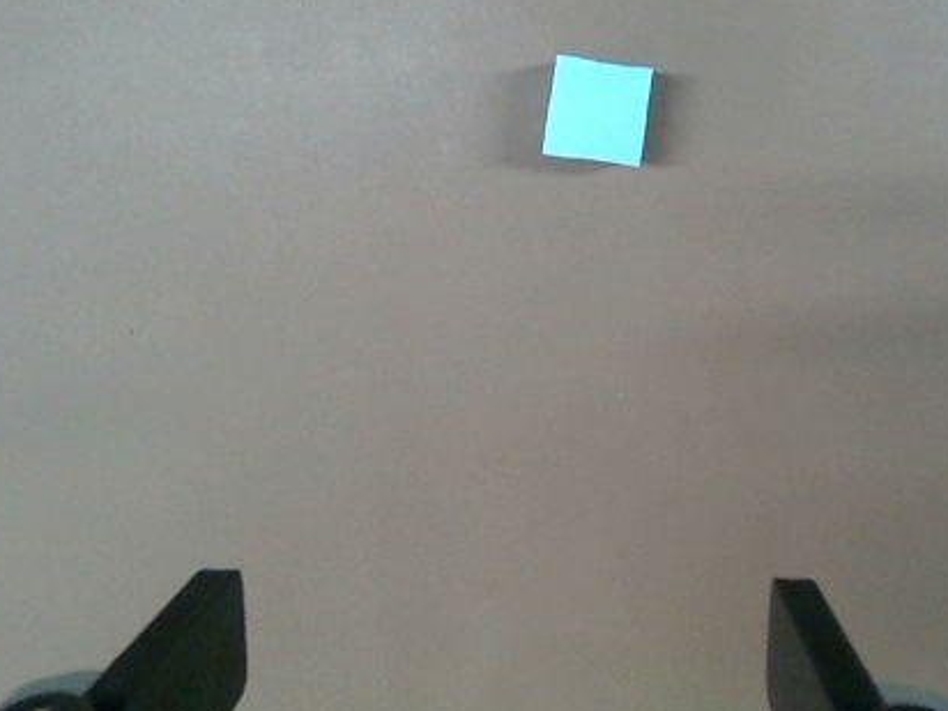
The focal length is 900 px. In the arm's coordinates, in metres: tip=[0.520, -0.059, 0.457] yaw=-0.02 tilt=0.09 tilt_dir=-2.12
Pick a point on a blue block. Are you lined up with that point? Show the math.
Blue block: at (599, 100)
Where the gripper would land: (578, 274)
Offset right in the image ≈ 0.016 m
Offset up in the image ≈ 0.114 m
Image right, in the arm's axes = (cos(yaw), sin(yaw)) = (cos(-0.02), sin(-0.02)) = (1.000, -0.020)
Image up, in the arm's axes = (-sin(yaw), cos(yaw)) = (0.020, 1.000)
Move = offset right · image right + offset up · image up = 0.016 · (1.000, -0.020) + 0.114 · (0.020, 1.000) = (0.018, 0.114) m
Goal = tip + move = (0.520, -0.059) + (0.018, 0.114) = (0.538, 0.055) m
Distance to move = √(0.018² + 0.114²) = 0.115 m
Lined up (within 0.02 m)? 0.115 ≥ 0.02, so no
